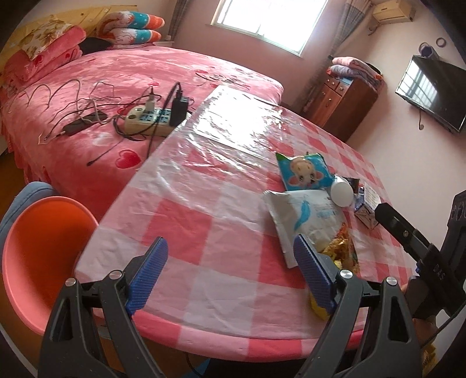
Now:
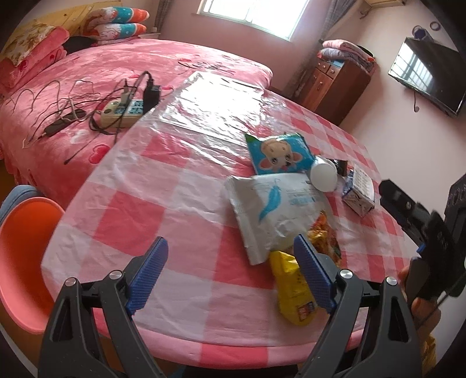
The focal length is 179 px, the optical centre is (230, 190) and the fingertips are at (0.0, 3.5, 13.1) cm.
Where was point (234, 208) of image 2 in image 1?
[273, 219]
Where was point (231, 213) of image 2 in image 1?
[270, 223]
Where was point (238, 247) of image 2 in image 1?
[277, 253]
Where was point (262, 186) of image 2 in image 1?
[295, 200]
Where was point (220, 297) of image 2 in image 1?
[264, 296]
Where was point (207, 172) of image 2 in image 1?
[245, 186]
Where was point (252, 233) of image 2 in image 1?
[288, 240]
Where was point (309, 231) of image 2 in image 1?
[333, 239]
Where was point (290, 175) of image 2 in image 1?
[314, 191]
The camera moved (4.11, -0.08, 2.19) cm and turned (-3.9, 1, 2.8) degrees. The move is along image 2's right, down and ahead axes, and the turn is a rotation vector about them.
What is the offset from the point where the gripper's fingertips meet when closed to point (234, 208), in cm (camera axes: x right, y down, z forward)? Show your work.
In image 1: (273, 219)
Lens distortion: small
Without the rotation = (273, 219) rotated by (3.9, -1, -2.8) degrees = (270, 205)
Parallax in x = 270 - 234 = 36 px
Pixels from centre = 270 - 230 = 40 px
Depth = (focal length * move right - pixels from centre * move ahead) / parallax = (179 * 4.11 - 40 * 2.19) / 36 = (735.69 - 87.6) / 36 = 648.09 / 36 = 18.0 cm
Right of the camera = (x - centre x) * depth / focal length = (234 - 230) * 18.0 / 179 = 0.4 cm
Down from the camera = (y - centre y) * depth / focal length = (208 - 190) * 18.0 / 179 = 1.8 cm
Offset = (right, down, depth) - fingertips = (0.4, 1.8, 18.0) - (0.0, 3.5, 13.1) = (0.4, -1.7, 4.9) cm
Would the fingertips close on that exact spot? no
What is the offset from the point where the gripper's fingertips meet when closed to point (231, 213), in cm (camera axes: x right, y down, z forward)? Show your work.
In image 1: (270, 223)
Lens distortion: small
Without the rotation = (270, 223) rotated by (3.9, -1, -2.8) degrees = (268, 209)
Parallax in x = 268 - 231 = 37 px
Pixels from centre = 268 - 230 = 38 px
Depth = (focal length * move right - pixels from centre * move ahead) / parallax = (179 * 4.11 - 38 * 2.19) / 37 = (735.69 - 83.22) / 37 = 652.47 / 37 = 17.6 cm
Right of the camera = (x - centre x) * depth / focal length = (231 - 230) * 17.6 / 179 = 0.1 cm
Down from the camera = (y - centre y) * depth / focal length = (213 - 190) * 17.6 / 179 = 2.3 cm
Offset = (right, down, depth) - fingertips = (0.1, 2.3, 17.6) - (0.0, 3.5, 13.1) = (0.1, -1.2, 4.5) cm
Would the fingertips close on that exact spot? no
